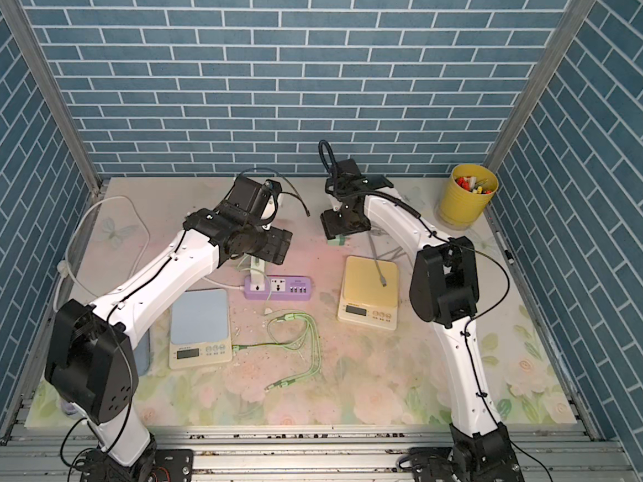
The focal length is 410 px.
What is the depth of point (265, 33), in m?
0.918
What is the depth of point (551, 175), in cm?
97.2
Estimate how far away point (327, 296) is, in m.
0.992
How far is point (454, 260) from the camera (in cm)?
67.7
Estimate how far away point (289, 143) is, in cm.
116.0
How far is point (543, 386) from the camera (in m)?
0.857
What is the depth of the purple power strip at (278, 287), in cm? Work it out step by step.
Edges: (243, 287), (312, 287)
Actual size ~ 16.5 cm
Apparent size = 312 - 243 = 69 px
Distance = focal length * actual size / apparent size = 410 * 16.5 / 69 = 98.0 cm
